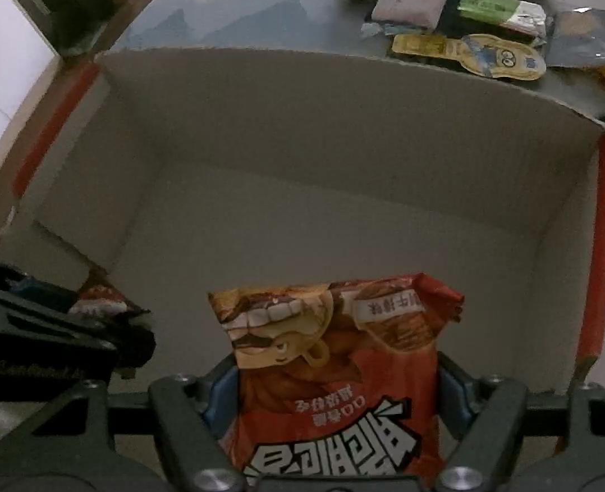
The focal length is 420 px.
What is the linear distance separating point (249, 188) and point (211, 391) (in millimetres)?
184

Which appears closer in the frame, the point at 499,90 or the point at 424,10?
the point at 499,90

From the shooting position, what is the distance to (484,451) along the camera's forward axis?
60 millimetres

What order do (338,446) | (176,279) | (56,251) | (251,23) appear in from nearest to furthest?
(338,446) → (56,251) → (176,279) → (251,23)

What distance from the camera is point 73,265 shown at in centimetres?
22.9

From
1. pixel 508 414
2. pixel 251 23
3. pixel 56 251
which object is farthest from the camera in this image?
pixel 251 23

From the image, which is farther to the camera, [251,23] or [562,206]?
[251,23]

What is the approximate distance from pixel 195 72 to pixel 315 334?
0.149 meters

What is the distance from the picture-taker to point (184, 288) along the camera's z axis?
0.834 ft

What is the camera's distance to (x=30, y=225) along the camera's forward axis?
190mm

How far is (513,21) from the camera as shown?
26.0 centimetres

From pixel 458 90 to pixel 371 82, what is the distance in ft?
0.120

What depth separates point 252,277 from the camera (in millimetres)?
247

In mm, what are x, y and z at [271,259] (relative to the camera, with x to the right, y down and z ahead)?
(-18, 8, 249)

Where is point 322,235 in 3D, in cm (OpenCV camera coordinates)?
(1.2, -0.6, 24.7)

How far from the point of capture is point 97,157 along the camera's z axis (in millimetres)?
227

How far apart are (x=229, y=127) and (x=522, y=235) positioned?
177 millimetres

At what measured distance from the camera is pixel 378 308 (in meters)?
0.120

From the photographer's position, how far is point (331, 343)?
0.118 m

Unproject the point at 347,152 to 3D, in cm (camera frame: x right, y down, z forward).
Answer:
(2.3, -4.9, 21.5)

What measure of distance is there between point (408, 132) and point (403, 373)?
11.4 cm

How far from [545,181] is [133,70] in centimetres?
22.1

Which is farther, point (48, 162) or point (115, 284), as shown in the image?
point (115, 284)
